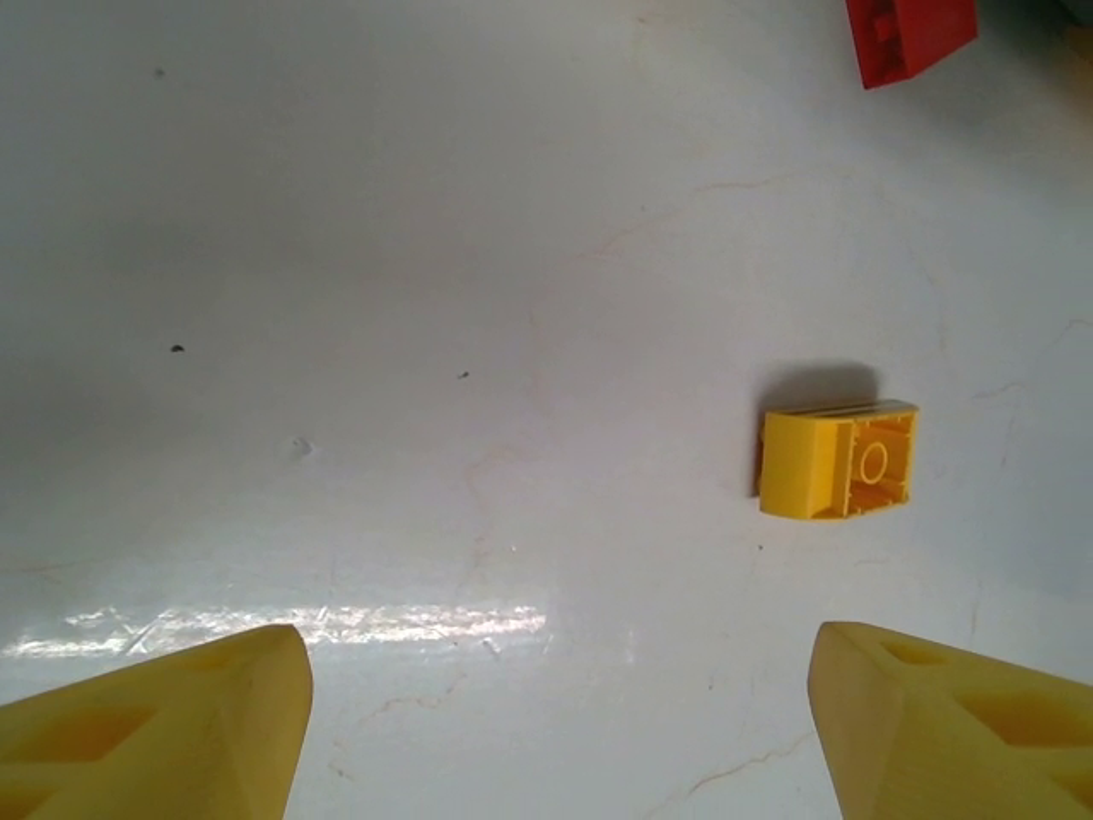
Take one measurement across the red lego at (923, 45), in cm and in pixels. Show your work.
True size ≈ 3.5 cm
Edges: (854, 45), (964, 45)
Apparent size = 964 − 854 = 110 px
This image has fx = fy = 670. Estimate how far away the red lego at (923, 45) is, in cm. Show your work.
Depth = focal length × true size / apparent size = 670 × 3.5 / 110 = 21.3 cm
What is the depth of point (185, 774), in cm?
6.5
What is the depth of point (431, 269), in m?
0.148
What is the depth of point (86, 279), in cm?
11.6
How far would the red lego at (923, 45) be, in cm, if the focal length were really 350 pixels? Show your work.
Depth = focal length × true size / apparent size = 350 × 3.5 / 110 = 11.1 cm
